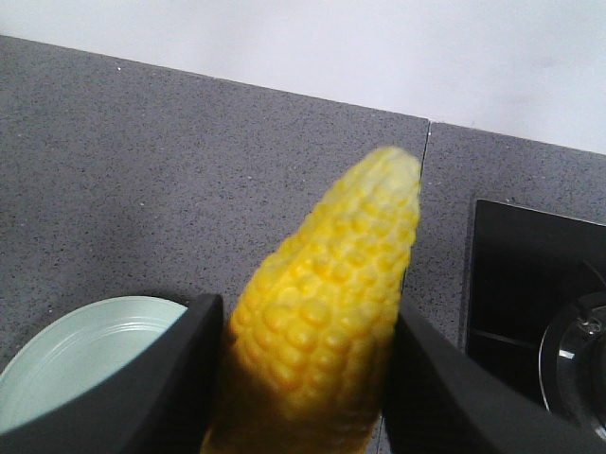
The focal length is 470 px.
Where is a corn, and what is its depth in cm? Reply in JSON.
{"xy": [310, 330], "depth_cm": 9.5}
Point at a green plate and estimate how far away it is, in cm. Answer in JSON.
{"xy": [79, 350], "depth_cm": 39.6}
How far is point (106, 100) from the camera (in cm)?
58.2
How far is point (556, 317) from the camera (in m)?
0.418
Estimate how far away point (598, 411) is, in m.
0.364
